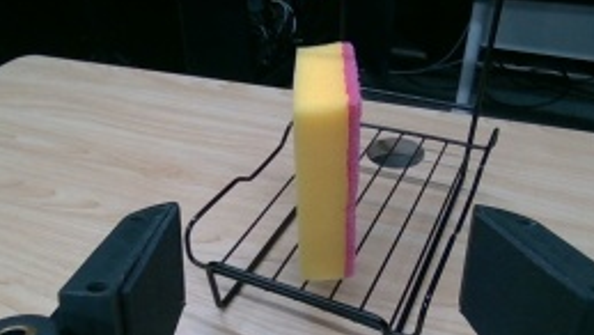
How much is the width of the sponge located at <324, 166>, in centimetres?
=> It measures about 2.9 cm.
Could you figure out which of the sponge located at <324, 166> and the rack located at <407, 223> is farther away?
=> The rack, it's more distant.
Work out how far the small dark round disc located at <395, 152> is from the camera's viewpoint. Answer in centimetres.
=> I'd estimate 43.4 cm.
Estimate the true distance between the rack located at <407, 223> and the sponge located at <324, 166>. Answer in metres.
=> Approximately 0.155 m.
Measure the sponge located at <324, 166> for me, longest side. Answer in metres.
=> 0.126 m, roughly.
